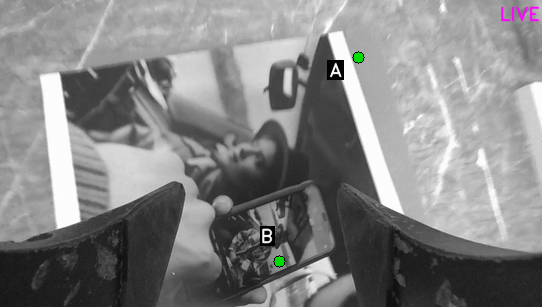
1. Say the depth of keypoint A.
30.4 cm
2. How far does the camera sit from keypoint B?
24.5 cm
